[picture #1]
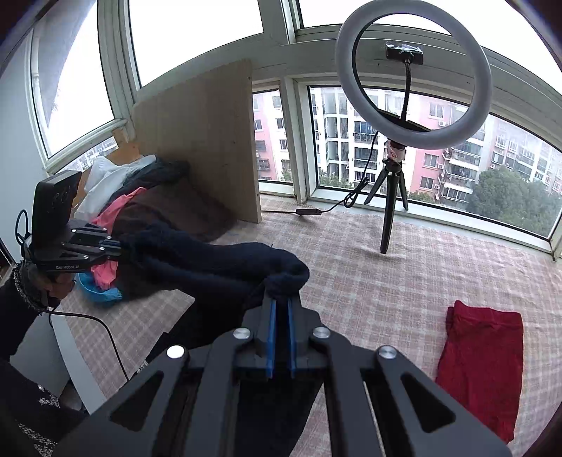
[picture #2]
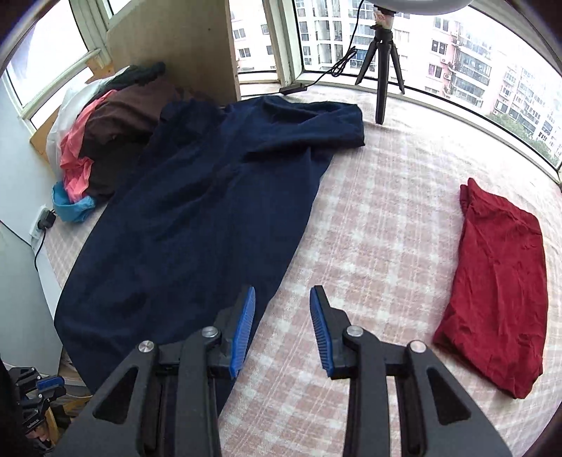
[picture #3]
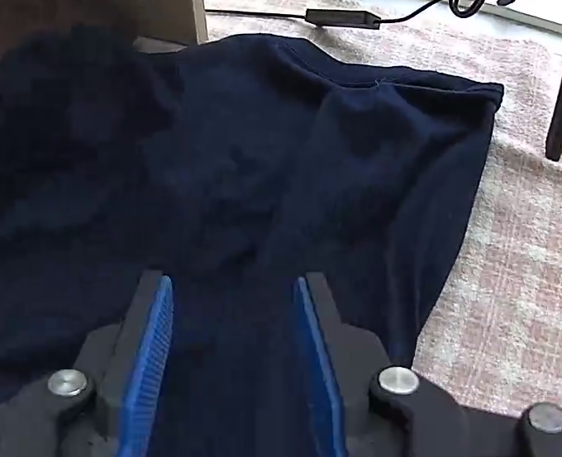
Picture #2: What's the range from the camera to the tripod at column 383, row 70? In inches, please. The depth is 10.1 inches.
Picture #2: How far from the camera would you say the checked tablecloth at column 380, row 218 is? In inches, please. Approximately 9.0 inches.
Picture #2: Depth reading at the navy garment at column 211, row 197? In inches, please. It's about 11.0 inches away.
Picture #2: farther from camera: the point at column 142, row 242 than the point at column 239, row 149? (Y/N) N
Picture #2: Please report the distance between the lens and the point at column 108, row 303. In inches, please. The depth is 8.2 inches.
